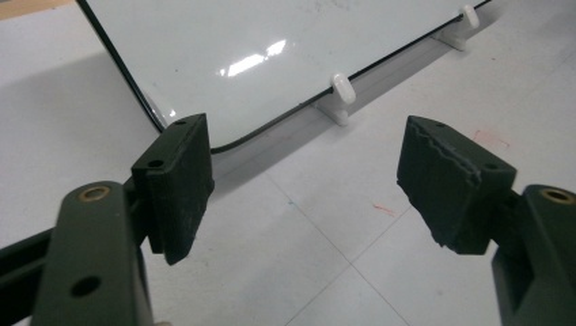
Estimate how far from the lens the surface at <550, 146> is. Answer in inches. About 8.6in.
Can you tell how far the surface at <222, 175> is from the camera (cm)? I'd estimate 19.1cm.
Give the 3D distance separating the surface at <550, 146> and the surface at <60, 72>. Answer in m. Looks like 0.396m.
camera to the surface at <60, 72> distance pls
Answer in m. It's roughly 0.248m from the lens.
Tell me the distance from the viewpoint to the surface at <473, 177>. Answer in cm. It's roughly 7.6cm from the lens.
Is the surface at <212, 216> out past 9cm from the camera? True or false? True
